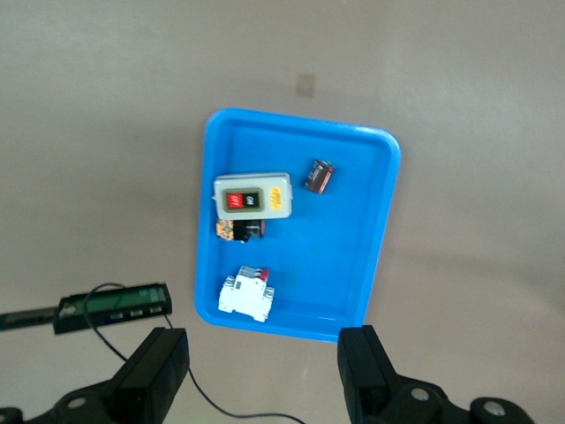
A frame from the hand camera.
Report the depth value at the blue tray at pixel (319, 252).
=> 0.529 m
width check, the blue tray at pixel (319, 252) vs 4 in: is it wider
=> yep
